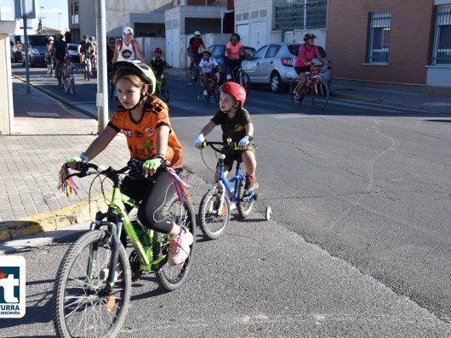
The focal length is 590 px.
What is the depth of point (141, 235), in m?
4.043
